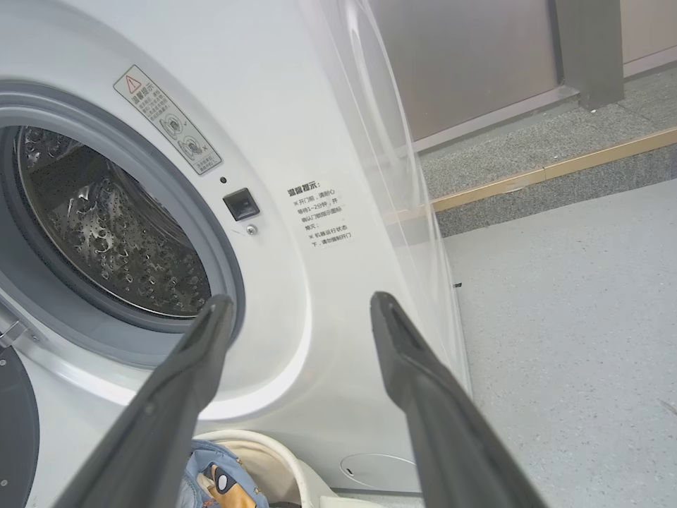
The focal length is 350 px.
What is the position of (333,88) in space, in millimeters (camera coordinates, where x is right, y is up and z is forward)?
(-4, 93, 194)

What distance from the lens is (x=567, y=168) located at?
83.4 cm

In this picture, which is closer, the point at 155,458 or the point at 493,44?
the point at 155,458

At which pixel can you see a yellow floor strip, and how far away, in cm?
[592, 152], 81.1 cm

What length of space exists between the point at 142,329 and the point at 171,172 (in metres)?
0.30

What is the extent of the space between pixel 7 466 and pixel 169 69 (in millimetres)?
524

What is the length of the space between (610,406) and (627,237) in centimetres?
39.6

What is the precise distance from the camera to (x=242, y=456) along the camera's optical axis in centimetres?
43.8

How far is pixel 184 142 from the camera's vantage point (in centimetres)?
23.5

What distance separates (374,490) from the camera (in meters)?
0.48

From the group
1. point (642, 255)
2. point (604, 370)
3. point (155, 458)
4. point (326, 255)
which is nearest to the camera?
point (155, 458)

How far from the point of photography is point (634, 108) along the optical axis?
2.886ft

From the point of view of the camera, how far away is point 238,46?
7.10 inches

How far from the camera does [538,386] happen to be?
0.56m

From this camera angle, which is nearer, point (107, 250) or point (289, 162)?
point (289, 162)

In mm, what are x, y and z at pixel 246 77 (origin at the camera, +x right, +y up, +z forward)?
(-52, 99, 189)

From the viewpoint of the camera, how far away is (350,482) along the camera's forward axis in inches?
18.68

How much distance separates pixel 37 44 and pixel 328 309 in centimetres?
28.1
